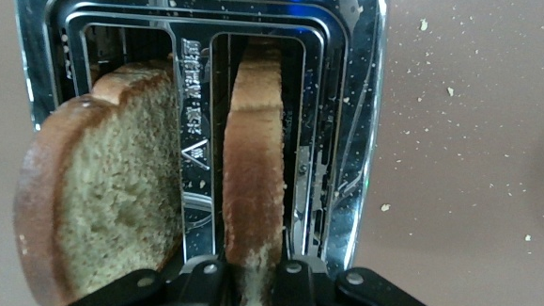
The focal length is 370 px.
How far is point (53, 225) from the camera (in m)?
0.121
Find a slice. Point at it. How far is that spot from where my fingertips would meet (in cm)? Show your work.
Where the fingertips would meet: at (259, 239), depth ≈ 16.4 cm
Slice: at (253, 153), depth ≈ 11.5 cm
Ahead = object depth − fingertip depth = 11.5 − 16.4 = -4.9 cm
Right of the fingertips ≈ 0.1 cm
Down from the fingertips ≈ -4.6 cm
Straight-line distance = √(ahead² + right² + down²) = √((-4.9)² + 0.1² + (-4.6)²) = 6.7 cm
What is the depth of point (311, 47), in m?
0.139
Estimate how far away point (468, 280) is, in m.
0.398
